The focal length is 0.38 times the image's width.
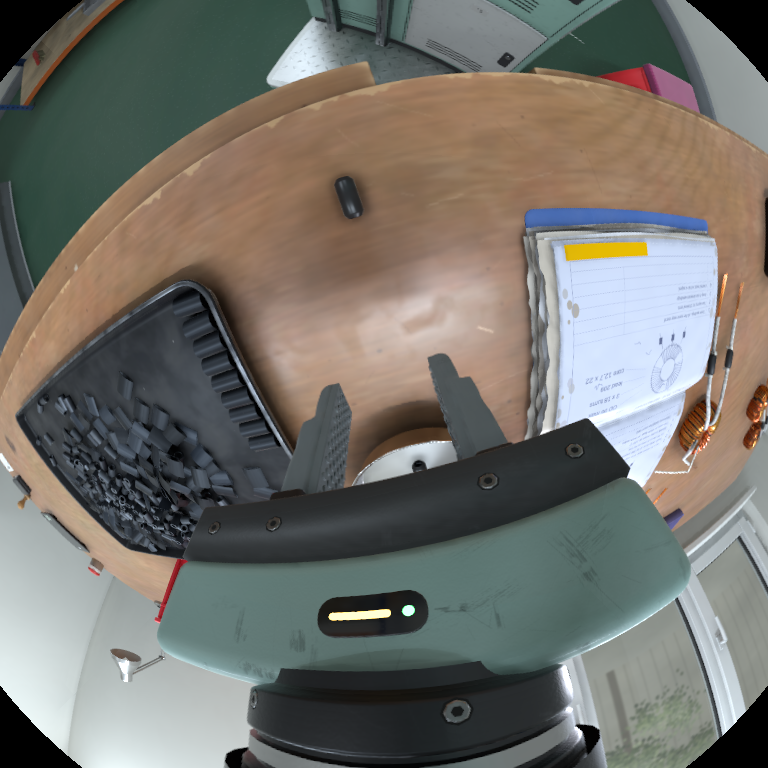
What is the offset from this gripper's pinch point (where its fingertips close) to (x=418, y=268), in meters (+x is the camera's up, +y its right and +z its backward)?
(0.083, 0.022, -0.044)

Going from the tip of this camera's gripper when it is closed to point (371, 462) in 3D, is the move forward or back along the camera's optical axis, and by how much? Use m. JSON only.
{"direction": "forward", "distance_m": 0.082}

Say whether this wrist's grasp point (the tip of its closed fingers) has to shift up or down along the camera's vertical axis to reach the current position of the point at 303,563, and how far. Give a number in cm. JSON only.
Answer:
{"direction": "down", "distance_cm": 3.6}

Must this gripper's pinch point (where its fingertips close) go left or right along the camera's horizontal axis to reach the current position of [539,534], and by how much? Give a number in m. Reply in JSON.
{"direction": "right", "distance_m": 0.025}

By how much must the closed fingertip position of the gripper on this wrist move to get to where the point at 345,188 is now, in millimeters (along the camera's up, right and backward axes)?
(123, -26, -3)

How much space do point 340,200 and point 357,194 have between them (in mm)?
12

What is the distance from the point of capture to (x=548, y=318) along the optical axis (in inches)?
7.75

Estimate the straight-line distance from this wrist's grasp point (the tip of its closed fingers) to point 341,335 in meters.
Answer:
0.086

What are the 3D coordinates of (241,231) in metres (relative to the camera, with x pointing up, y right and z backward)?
(0.110, -0.103, -0.175)

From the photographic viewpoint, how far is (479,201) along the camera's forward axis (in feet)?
0.563

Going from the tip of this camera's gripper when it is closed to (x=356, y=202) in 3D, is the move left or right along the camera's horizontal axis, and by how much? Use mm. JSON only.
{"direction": "left", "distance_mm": 19}

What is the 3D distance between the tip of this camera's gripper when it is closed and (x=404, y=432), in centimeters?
11.3

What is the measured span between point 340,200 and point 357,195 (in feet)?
0.037

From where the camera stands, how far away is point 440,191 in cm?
16.8

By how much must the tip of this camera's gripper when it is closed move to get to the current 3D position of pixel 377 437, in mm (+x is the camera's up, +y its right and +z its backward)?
(-50, -8, -122)

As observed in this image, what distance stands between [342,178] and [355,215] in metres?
0.027

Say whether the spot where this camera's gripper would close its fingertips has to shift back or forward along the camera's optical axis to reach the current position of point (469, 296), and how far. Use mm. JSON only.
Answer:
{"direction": "forward", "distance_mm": 56}

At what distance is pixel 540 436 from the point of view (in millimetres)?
61

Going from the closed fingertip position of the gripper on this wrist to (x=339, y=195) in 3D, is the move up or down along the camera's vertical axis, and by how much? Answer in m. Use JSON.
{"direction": "up", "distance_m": 0.121}

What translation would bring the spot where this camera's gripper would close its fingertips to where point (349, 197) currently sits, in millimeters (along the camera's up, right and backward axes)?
(118, -24, -6)
